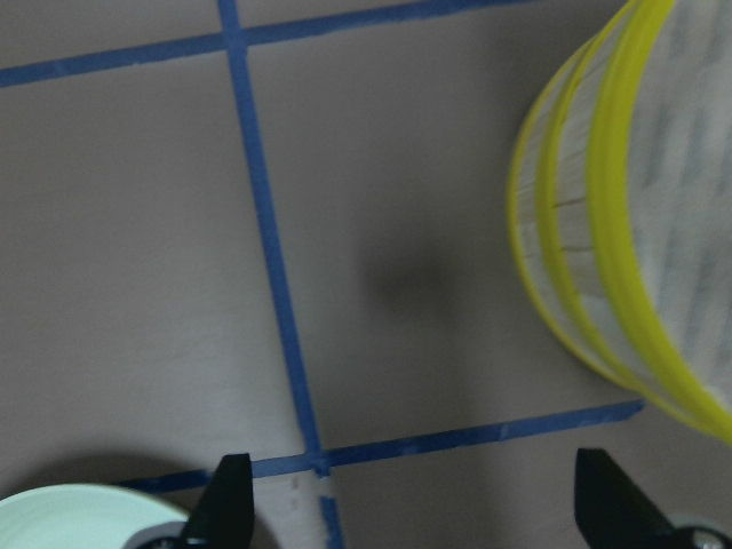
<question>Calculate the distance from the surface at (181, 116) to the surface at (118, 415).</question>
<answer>Approximately 175 mm.</answer>
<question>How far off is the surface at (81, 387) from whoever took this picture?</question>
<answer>Approximately 304 mm.</answer>
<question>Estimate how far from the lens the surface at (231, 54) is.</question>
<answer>Approximately 295 mm.</answer>
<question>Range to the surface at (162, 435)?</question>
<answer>Approximately 305 mm.</answer>
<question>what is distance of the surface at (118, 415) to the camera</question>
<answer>Approximately 305 mm.</answer>
